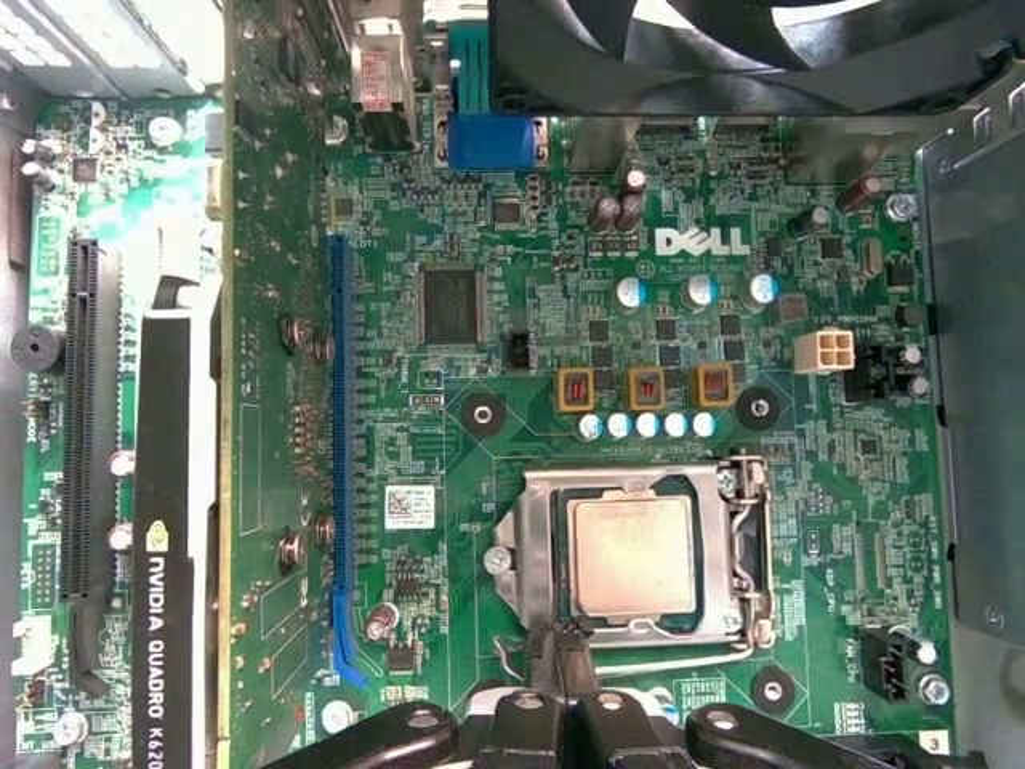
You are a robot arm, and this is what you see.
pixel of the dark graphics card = (173, 531)
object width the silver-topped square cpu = 3 centimeters
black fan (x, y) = (753, 48)
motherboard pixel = (529, 273)
